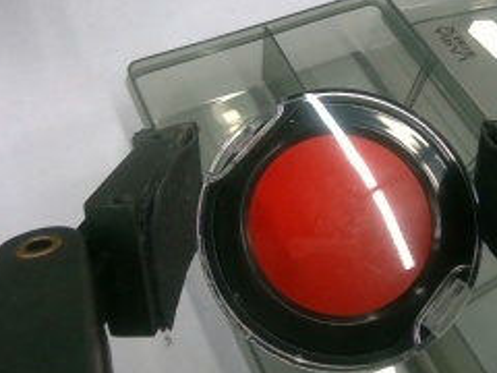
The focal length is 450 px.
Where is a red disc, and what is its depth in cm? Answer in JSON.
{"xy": [340, 235], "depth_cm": 8.3}
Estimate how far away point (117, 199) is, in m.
0.071
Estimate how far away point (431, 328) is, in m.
0.082
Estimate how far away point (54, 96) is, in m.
0.225
